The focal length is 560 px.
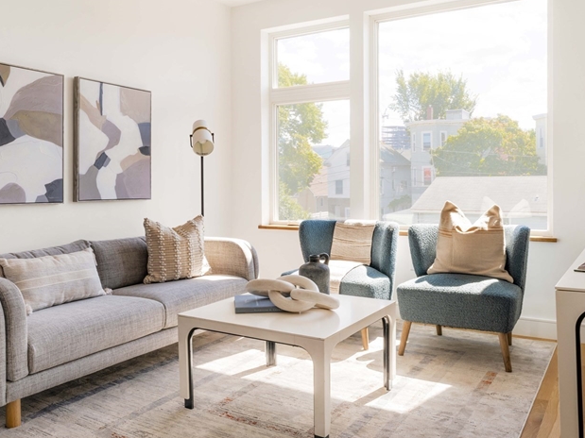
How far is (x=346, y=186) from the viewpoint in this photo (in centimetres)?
485

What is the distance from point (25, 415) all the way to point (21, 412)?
0.03 m

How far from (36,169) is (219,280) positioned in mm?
1382

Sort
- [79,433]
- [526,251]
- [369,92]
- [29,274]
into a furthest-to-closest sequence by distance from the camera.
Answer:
[369,92] > [526,251] > [29,274] > [79,433]

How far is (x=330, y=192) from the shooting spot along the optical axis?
4.94 meters

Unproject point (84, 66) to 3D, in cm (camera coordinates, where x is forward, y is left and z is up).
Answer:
(384, 144, 106)

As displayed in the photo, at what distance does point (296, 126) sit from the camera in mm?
5142

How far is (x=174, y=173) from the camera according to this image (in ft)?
15.2

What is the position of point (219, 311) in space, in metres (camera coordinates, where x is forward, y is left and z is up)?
(2.80, 0.36, -0.46)

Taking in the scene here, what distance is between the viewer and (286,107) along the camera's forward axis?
17.0ft

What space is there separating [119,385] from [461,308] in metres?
1.98

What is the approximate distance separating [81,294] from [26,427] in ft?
2.75

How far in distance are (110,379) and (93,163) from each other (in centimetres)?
154

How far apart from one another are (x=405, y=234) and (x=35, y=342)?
285cm

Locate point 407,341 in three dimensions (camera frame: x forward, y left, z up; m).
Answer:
(3.81, -0.77, -0.82)

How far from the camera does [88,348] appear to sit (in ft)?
9.15

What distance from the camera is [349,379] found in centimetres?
310

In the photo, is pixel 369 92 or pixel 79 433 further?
pixel 369 92

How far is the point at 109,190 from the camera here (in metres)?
4.03

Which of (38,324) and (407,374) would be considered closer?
(38,324)

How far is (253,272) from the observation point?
4105mm

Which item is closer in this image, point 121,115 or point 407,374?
point 407,374

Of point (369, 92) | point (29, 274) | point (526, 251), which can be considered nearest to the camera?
point (29, 274)
